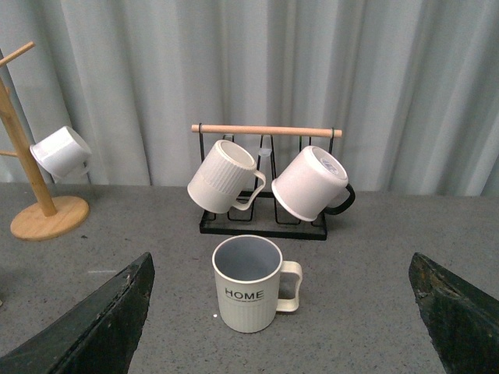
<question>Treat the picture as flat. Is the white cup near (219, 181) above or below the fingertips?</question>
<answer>Above</answer>
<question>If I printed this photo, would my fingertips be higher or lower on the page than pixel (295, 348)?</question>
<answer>Higher</answer>
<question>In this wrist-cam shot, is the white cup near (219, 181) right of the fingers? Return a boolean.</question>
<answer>False</answer>
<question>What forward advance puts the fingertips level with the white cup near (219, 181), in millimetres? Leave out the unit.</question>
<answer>349</answer>
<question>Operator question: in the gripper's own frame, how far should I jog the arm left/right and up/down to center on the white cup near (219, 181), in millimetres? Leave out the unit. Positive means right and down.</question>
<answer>(-56, 159)</answer>
